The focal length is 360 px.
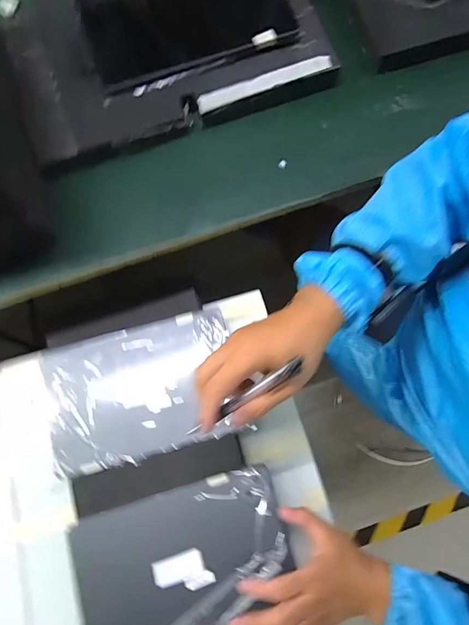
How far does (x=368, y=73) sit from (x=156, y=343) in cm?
45.3

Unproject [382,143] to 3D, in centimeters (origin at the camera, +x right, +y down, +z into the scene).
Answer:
(19.1, -21.2, 47.3)

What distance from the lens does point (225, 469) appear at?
43.0 centimetres

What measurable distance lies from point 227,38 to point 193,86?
0.219 metres

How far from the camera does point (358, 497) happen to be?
936 millimetres

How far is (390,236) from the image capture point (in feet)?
1.122

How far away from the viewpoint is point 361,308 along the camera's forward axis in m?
0.338

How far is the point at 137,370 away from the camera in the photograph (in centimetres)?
48.7

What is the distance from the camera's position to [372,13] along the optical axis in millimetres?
508

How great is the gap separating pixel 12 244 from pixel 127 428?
249 millimetres

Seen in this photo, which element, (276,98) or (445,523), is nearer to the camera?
(276,98)

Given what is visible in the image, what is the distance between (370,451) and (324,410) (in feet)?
0.578

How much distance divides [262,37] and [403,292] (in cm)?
36.8

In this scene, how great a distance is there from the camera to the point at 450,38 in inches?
19.01

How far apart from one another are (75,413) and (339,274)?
1.222 ft

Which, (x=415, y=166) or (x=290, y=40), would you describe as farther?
(x=290, y=40)

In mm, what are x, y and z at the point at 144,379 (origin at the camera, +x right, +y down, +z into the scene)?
(-119, 94, 482)

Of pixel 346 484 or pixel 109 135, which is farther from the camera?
pixel 346 484

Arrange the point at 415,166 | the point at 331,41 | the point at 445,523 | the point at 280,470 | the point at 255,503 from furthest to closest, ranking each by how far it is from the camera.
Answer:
1. the point at 445,523
2. the point at 331,41
3. the point at 280,470
4. the point at 255,503
5. the point at 415,166

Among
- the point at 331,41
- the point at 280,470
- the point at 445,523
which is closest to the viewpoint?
the point at 280,470

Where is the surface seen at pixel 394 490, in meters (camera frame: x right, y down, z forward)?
(0.456, 0.510, 0.934)

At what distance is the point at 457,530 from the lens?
86.1 cm

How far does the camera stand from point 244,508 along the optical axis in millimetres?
404
